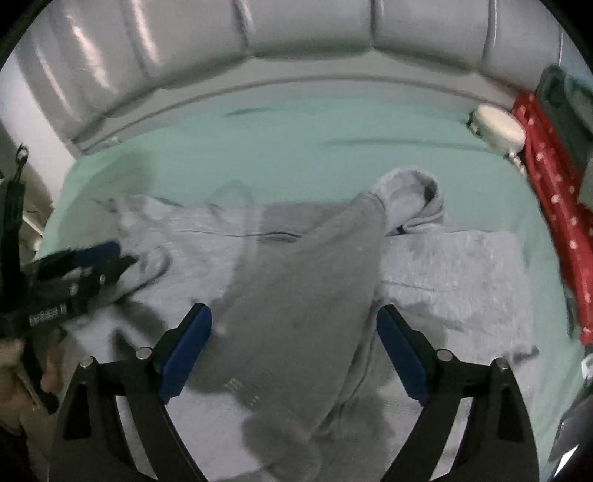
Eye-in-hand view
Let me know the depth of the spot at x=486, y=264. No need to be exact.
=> 5 in.
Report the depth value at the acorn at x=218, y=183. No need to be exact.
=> This image doesn't seem to have an acorn in it.
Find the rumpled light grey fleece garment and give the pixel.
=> x=445, y=267
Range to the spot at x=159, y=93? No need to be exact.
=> 11 in.
